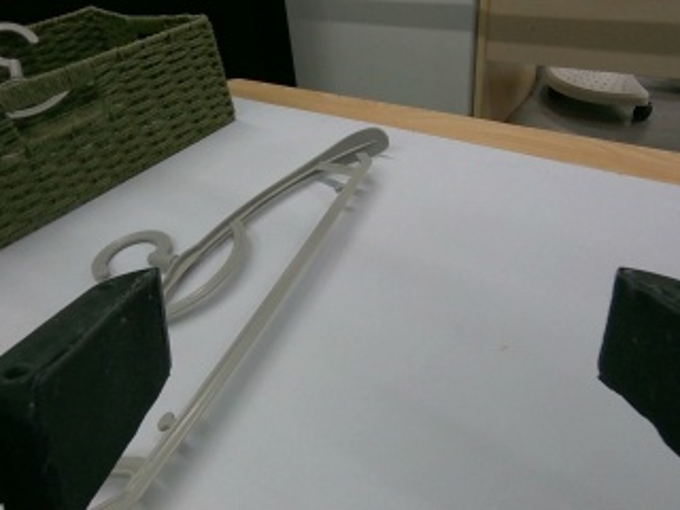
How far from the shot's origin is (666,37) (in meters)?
1.16

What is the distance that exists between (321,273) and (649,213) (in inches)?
9.79

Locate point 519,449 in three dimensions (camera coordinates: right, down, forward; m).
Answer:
(0.087, 0.094, 0.222)

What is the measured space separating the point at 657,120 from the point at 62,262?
1.91 metres

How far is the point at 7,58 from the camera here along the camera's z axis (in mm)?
575

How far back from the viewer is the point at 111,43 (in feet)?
2.11

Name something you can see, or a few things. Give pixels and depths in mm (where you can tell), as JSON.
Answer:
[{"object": "grey hanger", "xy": [277, 294]}, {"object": "green basket", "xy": [52, 137], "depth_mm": 418}, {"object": "white table", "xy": [485, 319], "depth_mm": 286}]

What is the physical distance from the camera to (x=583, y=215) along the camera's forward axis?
351 millimetres

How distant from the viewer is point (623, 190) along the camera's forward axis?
0.37 meters

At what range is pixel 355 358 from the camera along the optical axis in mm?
276

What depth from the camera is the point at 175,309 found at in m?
0.32

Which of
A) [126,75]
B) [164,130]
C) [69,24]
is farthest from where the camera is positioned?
[69,24]

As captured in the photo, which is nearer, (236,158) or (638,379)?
(638,379)

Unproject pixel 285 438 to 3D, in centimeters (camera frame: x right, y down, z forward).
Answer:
(-2.8, 9.6, 24.1)

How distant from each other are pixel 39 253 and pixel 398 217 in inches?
12.33

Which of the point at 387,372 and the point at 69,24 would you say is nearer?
the point at 387,372

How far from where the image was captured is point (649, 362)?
8.1cm

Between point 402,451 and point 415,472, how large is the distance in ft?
0.04
